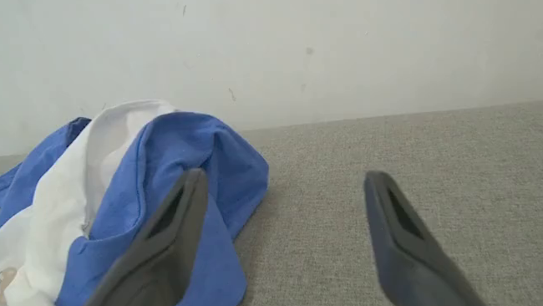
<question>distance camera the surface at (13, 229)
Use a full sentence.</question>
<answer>In this image, the depth of the surface at (13, 229) is roughly 0.293 m.</answer>
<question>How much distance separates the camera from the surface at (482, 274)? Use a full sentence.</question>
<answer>The distance between the lens and the surface at (482, 274) is 0.226 m.</answer>
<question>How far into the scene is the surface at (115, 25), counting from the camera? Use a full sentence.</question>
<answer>Judging by eye, the surface at (115, 25) is 0.585 m from the camera.</answer>
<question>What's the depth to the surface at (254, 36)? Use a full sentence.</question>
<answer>Seen from the camera, the surface at (254, 36) lies at a depth of 0.544 m.</answer>
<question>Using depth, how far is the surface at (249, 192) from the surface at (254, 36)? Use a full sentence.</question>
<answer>The distance separating the surface at (249, 192) and the surface at (254, 36) is roughly 0.297 m.</answer>
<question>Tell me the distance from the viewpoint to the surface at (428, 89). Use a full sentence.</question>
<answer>The camera sees the surface at (428, 89) at a depth of 0.527 m.</answer>
